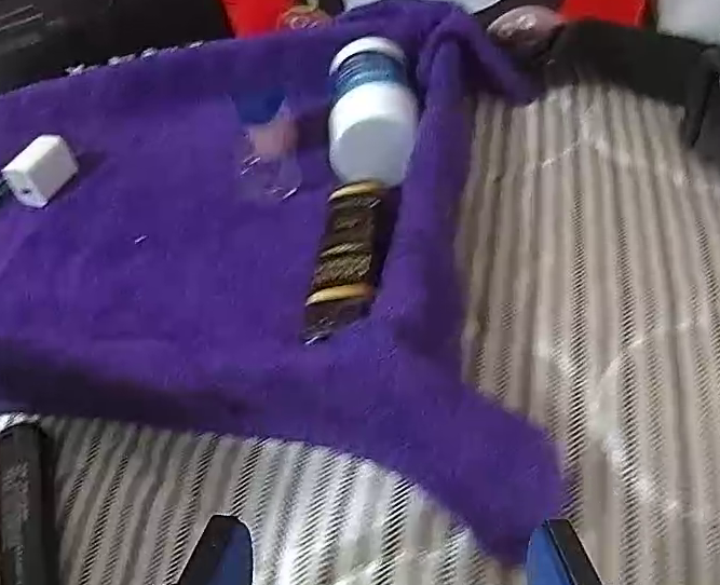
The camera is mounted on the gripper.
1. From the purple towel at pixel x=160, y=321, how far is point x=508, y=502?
14.9 centimeters
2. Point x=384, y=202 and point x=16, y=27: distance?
32.3 centimeters
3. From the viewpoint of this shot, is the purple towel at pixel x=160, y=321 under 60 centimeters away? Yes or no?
yes
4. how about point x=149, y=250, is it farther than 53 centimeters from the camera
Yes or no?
no
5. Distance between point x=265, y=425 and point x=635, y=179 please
17.4 centimeters
